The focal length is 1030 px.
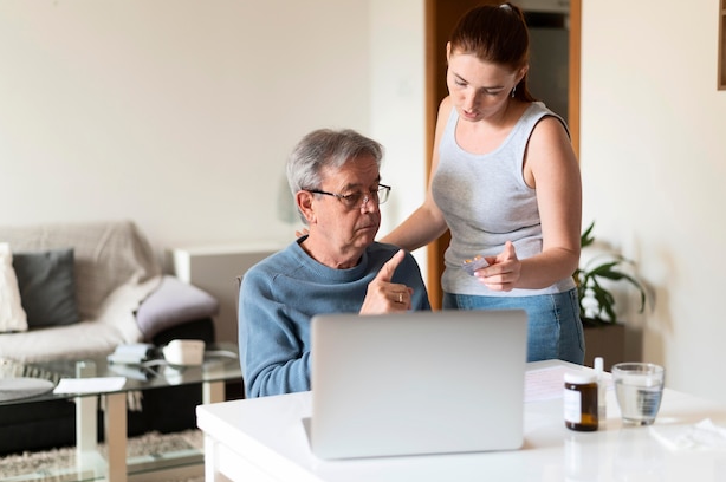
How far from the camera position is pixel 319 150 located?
2132mm

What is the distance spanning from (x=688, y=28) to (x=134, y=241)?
8.94ft

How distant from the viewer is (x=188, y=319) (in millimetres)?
4446

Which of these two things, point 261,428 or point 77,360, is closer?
point 261,428

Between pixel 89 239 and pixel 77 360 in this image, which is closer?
pixel 77 360

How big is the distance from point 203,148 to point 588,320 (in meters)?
2.26

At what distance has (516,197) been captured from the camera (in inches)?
88.5

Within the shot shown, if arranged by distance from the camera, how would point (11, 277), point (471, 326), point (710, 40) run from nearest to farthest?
1. point (471, 326)
2. point (710, 40)
3. point (11, 277)

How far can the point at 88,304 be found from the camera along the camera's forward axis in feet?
15.6

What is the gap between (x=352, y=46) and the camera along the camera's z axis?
5.65 m

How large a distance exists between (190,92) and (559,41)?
2.10m

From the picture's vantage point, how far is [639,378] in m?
1.67

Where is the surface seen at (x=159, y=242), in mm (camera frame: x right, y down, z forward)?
(-1033, 9, 5207)

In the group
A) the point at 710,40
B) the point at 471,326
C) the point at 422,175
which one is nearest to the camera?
the point at 471,326

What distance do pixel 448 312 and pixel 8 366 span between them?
2.72m

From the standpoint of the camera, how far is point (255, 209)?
5433 millimetres

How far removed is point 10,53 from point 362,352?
388 centimetres

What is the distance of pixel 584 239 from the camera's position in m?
4.05

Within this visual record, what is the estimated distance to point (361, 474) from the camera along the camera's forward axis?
1439 millimetres

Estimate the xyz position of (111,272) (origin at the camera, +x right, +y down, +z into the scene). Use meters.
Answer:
(-1.19, 0.15, 4.85)

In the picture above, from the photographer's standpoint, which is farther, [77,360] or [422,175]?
[422,175]

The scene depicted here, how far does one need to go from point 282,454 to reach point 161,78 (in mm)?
3902

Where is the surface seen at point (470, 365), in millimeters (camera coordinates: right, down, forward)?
(155, 180, 1486)
